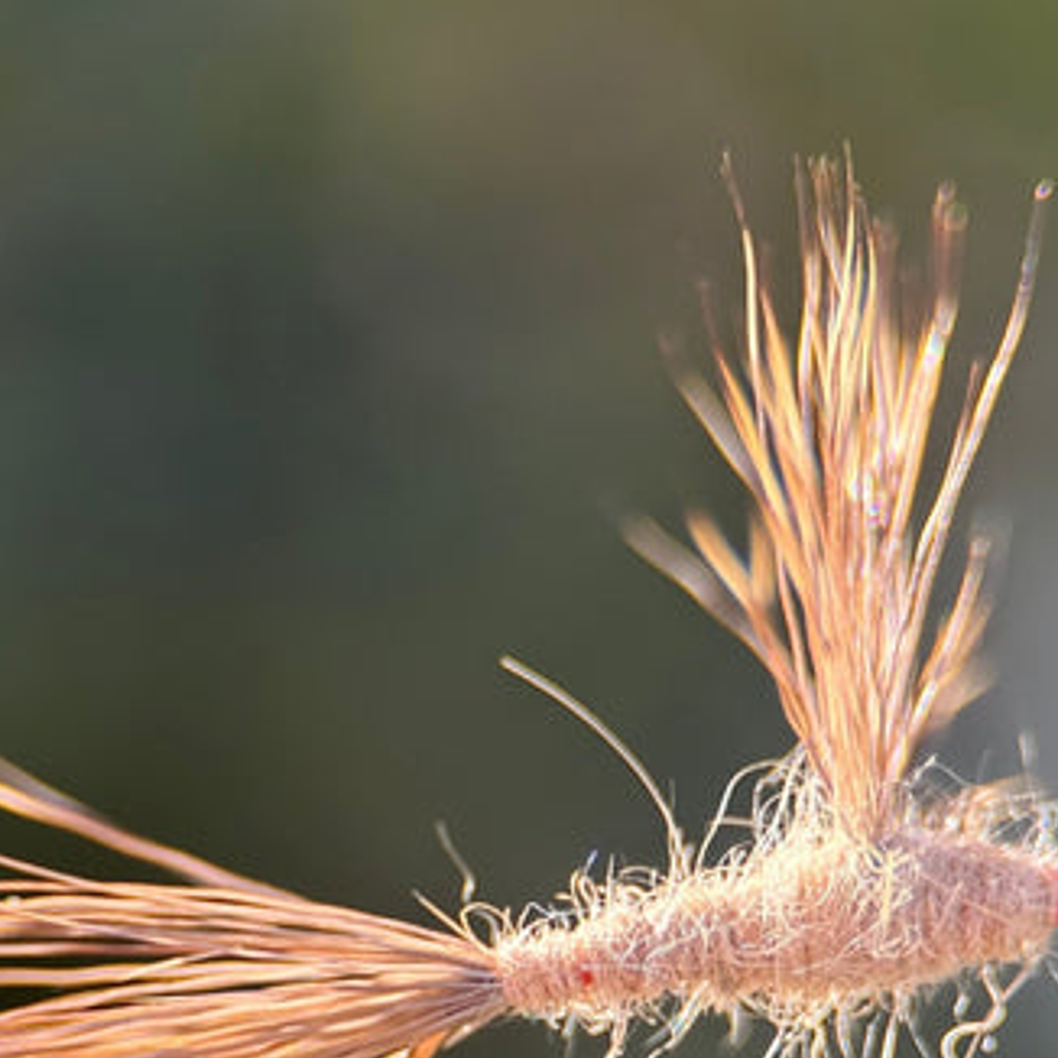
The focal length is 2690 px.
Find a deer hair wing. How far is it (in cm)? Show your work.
Location: (848, 491)
Opposite edges: (848, 160), (848, 822)
Apparent size = 822 − 160 = 662 px
Actual size ≈ 1.1 cm
Depth = focal length × actual size / apparent size = 2690 × 1.1 / 662 = 4.5 cm
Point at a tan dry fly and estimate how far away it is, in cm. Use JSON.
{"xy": [361, 991], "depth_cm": 4.4}
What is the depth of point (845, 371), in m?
0.045
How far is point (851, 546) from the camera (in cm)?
4.5
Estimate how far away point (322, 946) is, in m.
0.045
